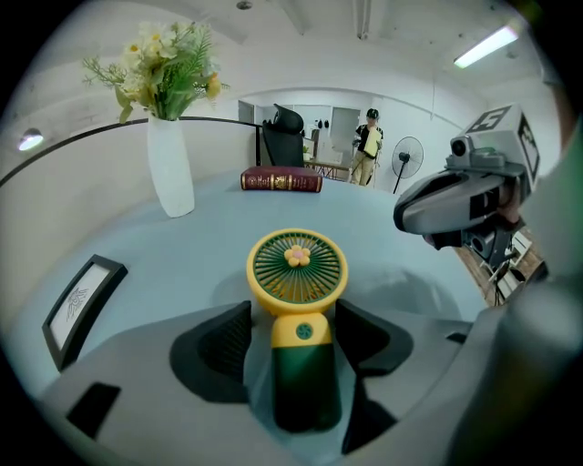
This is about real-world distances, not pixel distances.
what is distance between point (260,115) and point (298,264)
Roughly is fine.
5685 millimeters
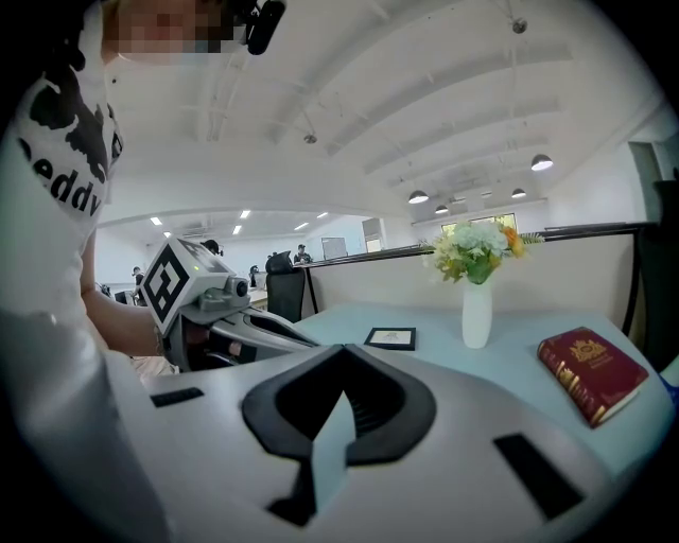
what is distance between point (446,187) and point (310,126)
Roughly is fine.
4755 millimeters
